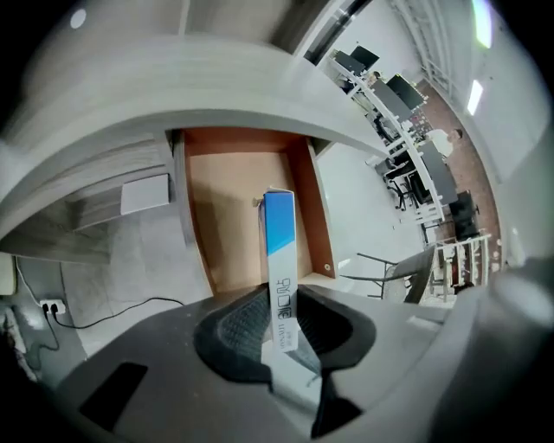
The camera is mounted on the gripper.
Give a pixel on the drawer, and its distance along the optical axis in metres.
column 229, row 217, 0.203 metres
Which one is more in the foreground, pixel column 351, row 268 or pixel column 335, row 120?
Pixel column 335, row 120.
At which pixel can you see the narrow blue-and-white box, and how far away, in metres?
column 279, row 226, 0.089 metres
